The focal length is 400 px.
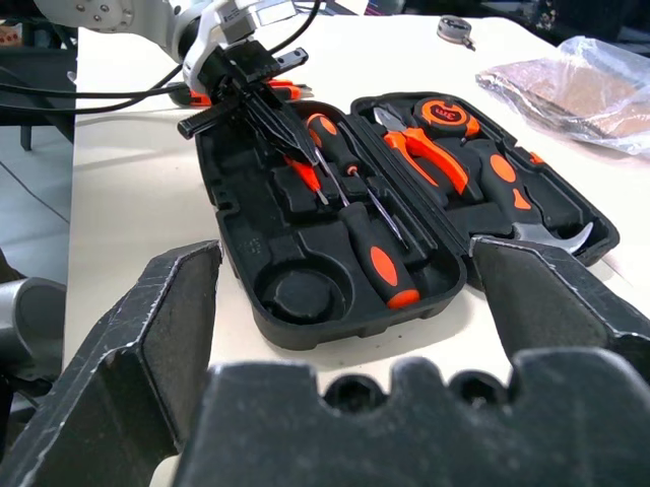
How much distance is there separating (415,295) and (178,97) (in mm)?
308

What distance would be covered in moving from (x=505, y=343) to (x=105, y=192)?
0.302 metres

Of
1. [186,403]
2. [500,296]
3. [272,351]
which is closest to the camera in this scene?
[186,403]

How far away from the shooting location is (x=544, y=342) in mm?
73

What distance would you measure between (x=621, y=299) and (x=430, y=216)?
8.96 inches

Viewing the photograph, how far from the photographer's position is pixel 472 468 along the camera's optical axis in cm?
3.9

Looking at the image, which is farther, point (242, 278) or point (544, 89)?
point (544, 89)

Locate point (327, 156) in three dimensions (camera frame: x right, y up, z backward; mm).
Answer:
(6, 72, -337)

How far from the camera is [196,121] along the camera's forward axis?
298mm

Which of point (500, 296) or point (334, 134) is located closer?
point (500, 296)

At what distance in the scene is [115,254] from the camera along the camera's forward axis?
263 millimetres

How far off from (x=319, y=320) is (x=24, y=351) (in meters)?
0.280

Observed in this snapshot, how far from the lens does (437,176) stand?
335mm

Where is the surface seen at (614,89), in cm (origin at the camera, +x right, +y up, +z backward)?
(36.5, 19.0, -49.5)

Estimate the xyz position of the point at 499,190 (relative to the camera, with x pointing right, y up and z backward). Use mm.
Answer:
(142, 42, -319)

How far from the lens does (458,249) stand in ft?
0.874

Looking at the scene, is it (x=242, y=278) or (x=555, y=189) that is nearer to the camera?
(x=242, y=278)

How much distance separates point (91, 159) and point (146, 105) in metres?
0.098

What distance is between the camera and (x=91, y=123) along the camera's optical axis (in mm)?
364

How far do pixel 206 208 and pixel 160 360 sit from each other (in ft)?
0.823

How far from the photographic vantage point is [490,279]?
0.305ft

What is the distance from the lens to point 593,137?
43.8cm

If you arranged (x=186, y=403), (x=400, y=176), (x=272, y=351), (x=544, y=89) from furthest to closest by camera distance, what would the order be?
(x=544, y=89)
(x=400, y=176)
(x=272, y=351)
(x=186, y=403)
